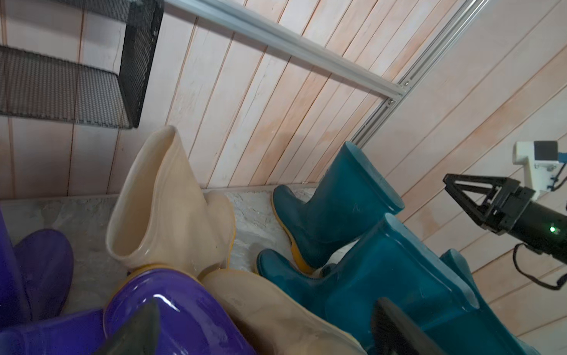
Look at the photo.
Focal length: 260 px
Guess how far the spot at (520,213) is from the lens.
Answer:
About 0.380 metres.
How far back is the spot at (541,273) relative to the spot at (278,14), as seen by the camera?
Answer:
About 0.184 metres.
From the camera, how far is the spot at (219,194)?
Answer:
About 0.514 metres.
Tell me how far into the scene the spot at (173,163) sits, measured from the camera.
Answer:
About 0.293 metres.
i need the depth for the spot at (209,340)
Answer:
About 0.234 metres.
